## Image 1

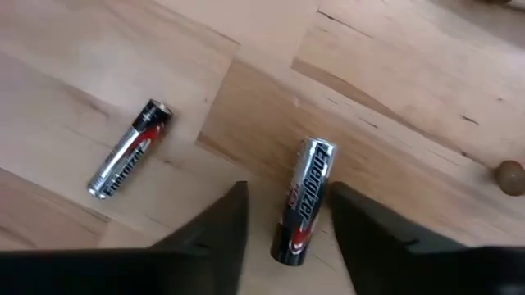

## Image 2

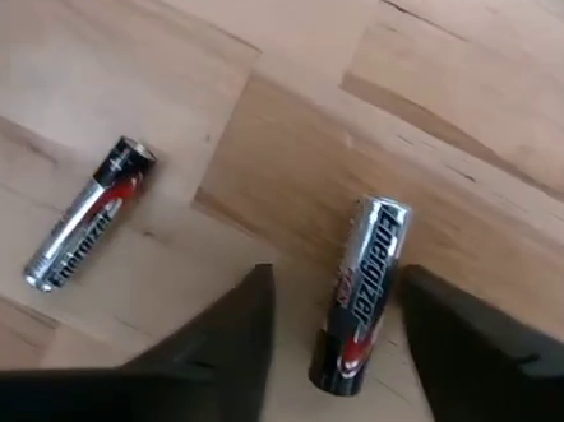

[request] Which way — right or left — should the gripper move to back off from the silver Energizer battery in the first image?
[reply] Right
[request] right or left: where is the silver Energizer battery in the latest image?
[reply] Left
